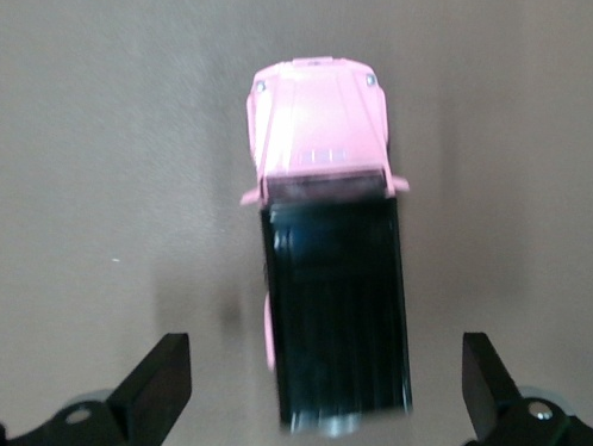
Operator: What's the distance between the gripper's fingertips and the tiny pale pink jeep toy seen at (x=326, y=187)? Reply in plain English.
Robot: Something like 5.9 centimeters.
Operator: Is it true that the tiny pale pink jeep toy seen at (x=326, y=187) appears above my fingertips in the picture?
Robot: Yes.
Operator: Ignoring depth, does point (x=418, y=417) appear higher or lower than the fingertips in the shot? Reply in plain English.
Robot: In the shot, point (x=418, y=417) appears lower than the fingertips.
